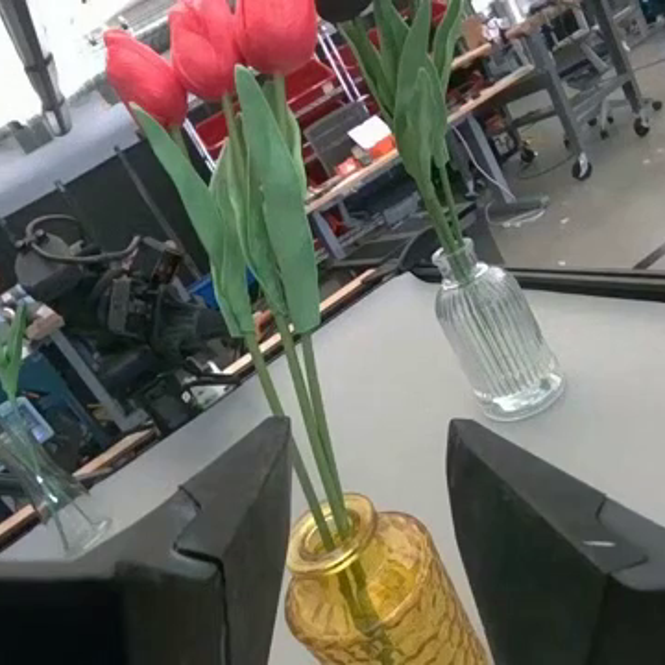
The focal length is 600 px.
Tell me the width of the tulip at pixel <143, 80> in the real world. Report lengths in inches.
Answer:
1.0 in.
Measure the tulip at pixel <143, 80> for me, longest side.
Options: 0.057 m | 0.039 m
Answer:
0.039 m
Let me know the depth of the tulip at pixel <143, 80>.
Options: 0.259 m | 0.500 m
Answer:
0.259 m
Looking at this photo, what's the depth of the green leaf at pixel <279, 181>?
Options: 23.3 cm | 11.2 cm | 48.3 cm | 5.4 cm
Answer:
23.3 cm
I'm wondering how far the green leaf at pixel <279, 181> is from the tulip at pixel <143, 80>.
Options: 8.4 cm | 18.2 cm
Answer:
8.4 cm
